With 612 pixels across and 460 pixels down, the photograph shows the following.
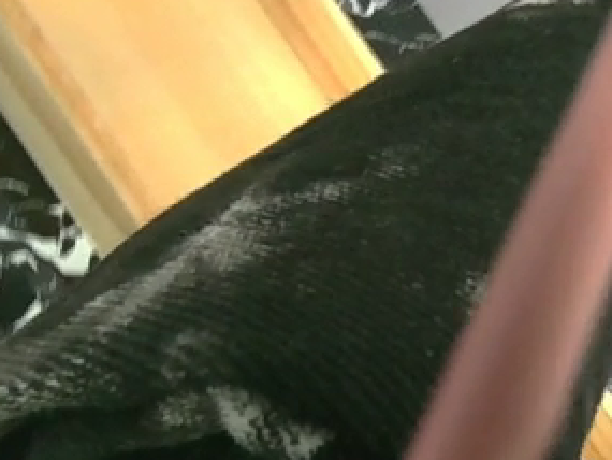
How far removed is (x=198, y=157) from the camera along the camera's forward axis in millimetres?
540

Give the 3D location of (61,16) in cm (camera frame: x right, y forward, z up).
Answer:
(-14.5, 54.3, 12.9)

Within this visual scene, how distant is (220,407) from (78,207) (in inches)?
16.29

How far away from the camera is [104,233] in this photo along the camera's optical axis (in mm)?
470

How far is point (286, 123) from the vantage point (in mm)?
594

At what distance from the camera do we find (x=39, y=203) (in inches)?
18.87

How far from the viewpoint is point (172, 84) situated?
0.560m

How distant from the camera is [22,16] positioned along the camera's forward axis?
46.9cm

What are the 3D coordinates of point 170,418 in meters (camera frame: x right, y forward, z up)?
(-0.013, 0.083, -0.018)

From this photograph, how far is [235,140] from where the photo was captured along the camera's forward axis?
563 mm

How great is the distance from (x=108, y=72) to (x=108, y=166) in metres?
0.110

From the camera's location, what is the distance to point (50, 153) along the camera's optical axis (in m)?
0.477
